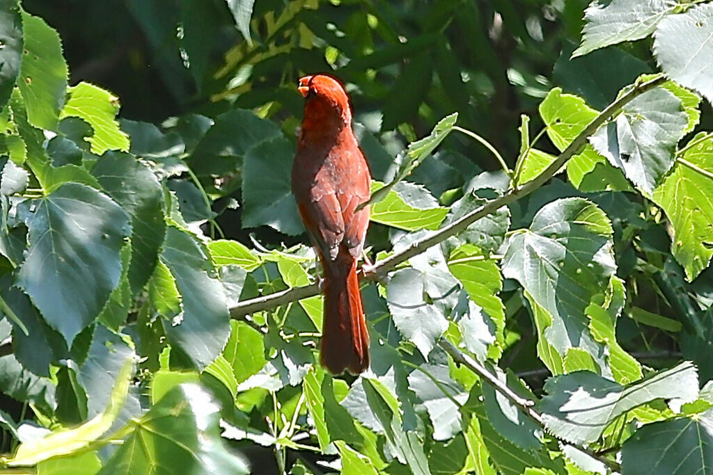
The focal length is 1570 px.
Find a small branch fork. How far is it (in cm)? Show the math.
Pixel: (455, 225)
Edge pixels: (234, 318), (665, 79)
Apparent size = √((665 − 234)² + (318 − 79)²) = 493 px
True size ≈ 30.9 cm
Distance = focal length × true size ÷ apparent size = 1570 × 30.9 ÷ 493 = 98.4 cm
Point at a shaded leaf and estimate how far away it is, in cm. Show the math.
Pixel: (72, 256)
Edge pixels: (63, 335), (84, 186)
Apparent size = √((84 − 63)² + (335 − 186)²) = 150 px
True size ≈ 8.3 cm
Distance = focal length × true size ÷ apparent size = 1570 × 8.3 ÷ 150 = 86.9 cm
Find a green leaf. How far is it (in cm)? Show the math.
Pixel: (563, 269)
Edge pixels: (551, 368), (566, 198)
Apparent size = √((566 − 551)² + (368 − 198)²) = 171 px
True size ≈ 11.6 cm
Distance = focal length × true size ÷ apparent size = 1570 × 11.6 ÷ 171 = 106.5 cm
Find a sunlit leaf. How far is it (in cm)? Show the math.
Pixel: (606, 399)
Edge pixels: (542, 415), (696, 378)
Apparent size = √((696 − 542)² + (415 − 378)²) = 158 px
True size ≈ 9.7 cm
Distance = focal length × true size ÷ apparent size = 1570 × 9.7 ÷ 158 = 96.4 cm
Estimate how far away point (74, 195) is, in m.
0.89
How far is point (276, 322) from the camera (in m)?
1.10
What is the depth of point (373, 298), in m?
1.14
